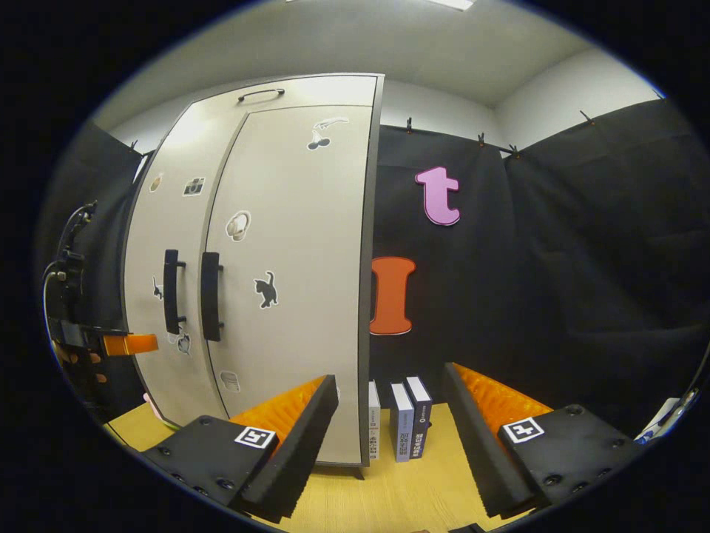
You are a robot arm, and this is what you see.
- the spot at pixel (538, 216) range from camera: 88.4 cm.
- distance from camera to the spot at pixel (402, 401): 56.7 cm.
- the spot at pixel (330, 218) z-depth: 43.6 cm.
- distance from camera to the spot at pixel (345, 288): 42.4 cm.
- est. distance the spot at pixel (538, 216) to the spot at pixel (296, 306): 116.5 cm.
